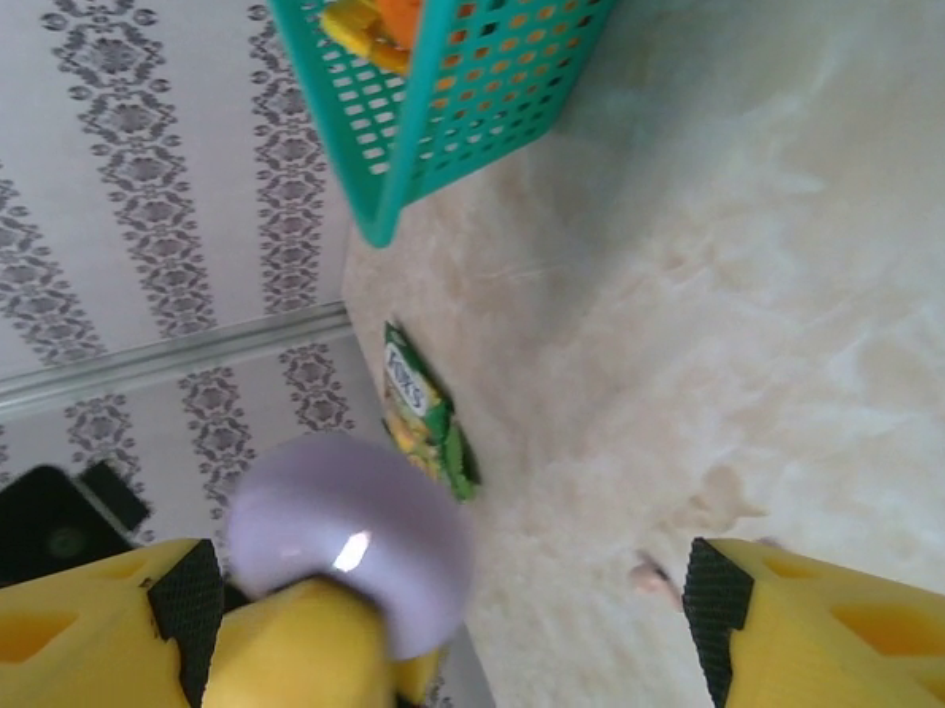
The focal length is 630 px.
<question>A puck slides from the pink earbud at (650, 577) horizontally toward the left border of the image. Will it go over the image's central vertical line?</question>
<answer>yes</answer>
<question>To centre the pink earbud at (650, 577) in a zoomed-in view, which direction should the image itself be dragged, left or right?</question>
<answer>left</answer>
